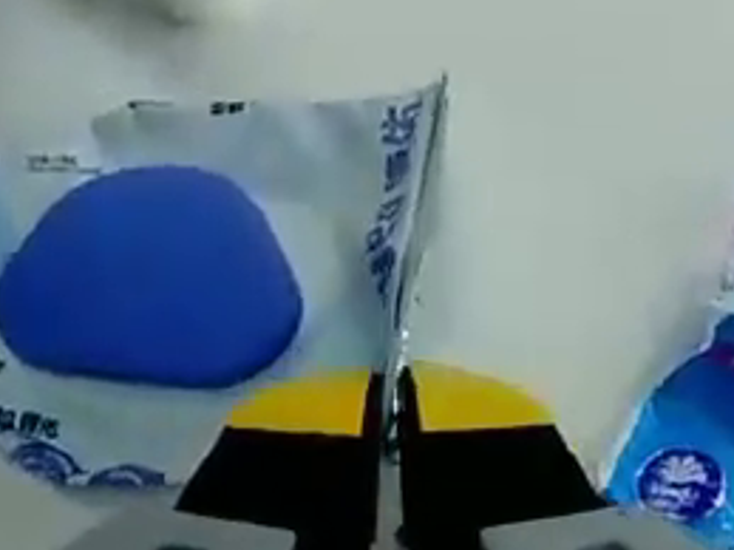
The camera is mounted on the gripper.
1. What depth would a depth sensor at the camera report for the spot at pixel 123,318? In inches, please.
Approx. 7 inches
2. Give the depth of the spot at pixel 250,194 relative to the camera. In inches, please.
Approx. 7 inches
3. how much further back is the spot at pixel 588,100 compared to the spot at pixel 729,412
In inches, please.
Approx. 2 inches
